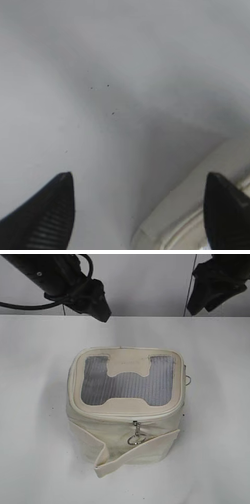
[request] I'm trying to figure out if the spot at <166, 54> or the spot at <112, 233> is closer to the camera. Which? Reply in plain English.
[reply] It looks like the spot at <112, 233> is nearer.
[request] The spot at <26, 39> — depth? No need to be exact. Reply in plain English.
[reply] Roughly 33 cm from the viewpoint.
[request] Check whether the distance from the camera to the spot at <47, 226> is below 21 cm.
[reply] Yes.
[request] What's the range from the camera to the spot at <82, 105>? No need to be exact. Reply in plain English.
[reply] Estimated at 32 cm.
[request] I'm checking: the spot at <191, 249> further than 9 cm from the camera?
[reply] Yes.
